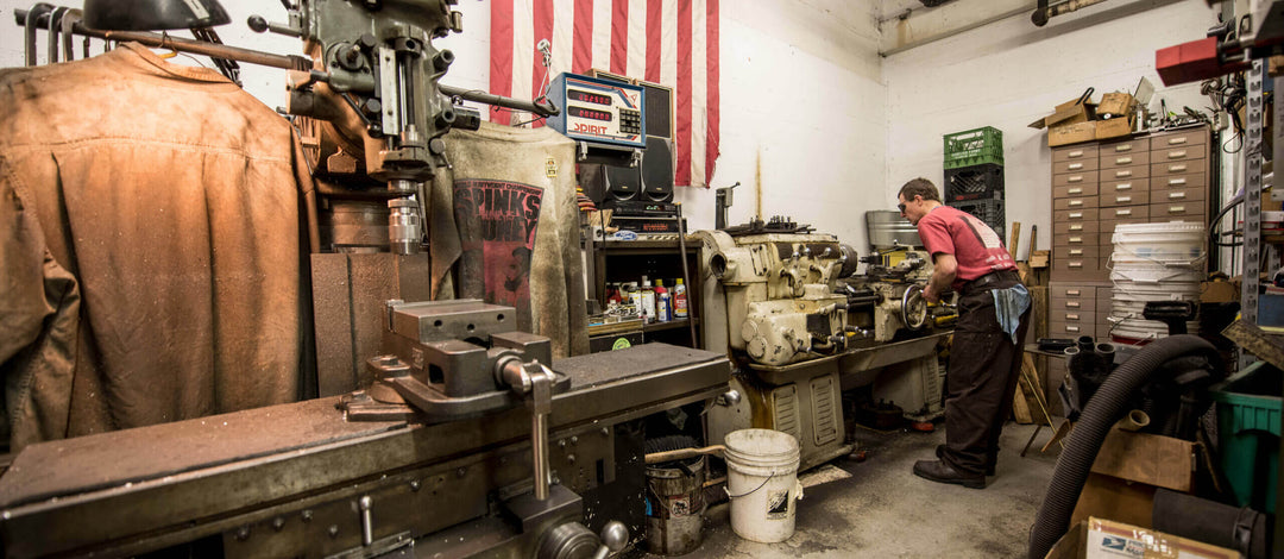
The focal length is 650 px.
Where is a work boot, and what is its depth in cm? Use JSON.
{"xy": [948, 475], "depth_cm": 251.8}
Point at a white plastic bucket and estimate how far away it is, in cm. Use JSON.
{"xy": [763, 483], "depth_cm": 209.2}
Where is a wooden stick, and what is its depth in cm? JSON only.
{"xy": [683, 453], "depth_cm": 211.3}
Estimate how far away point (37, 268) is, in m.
1.18
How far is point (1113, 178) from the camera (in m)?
3.48
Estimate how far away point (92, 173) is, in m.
1.25
